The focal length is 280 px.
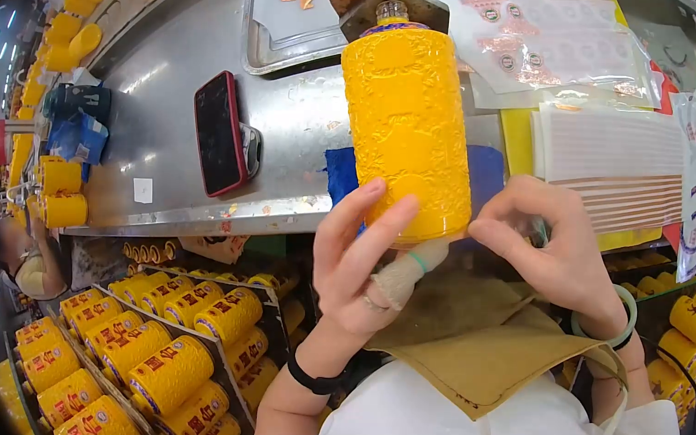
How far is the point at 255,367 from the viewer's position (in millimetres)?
587

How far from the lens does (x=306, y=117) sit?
0.328m

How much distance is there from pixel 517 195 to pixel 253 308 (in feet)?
1.825

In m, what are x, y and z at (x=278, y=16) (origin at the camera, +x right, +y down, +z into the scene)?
(-0.110, -0.278, 0.317)

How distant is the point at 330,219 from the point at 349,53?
11.6cm

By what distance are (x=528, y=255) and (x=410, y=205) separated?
0.300 feet

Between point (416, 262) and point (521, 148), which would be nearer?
point (416, 262)

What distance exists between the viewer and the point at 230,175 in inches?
13.52

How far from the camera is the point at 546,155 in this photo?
234 millimetres

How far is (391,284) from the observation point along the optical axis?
167 mm

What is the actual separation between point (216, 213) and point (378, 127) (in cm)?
30.1

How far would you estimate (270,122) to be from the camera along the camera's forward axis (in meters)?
0.343

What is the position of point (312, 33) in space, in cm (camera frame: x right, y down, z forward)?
(-5.4, -23.9, 31.5)

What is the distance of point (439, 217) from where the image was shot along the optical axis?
0.185 metres

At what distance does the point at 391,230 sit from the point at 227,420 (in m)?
0.553

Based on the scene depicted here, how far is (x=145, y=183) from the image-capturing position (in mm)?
441

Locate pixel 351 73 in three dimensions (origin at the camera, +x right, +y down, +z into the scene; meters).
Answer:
(0.000, -0.100, 0.179)

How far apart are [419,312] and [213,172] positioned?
32.8cm

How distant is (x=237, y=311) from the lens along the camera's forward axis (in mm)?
525
